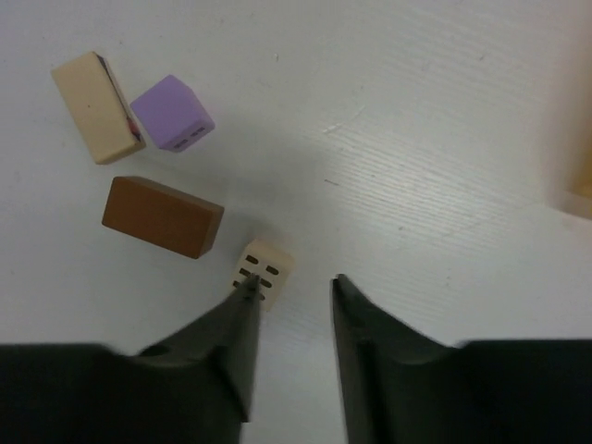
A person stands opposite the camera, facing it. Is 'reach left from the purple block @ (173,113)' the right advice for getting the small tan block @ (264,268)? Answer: yes
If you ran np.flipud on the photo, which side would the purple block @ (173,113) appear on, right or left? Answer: left
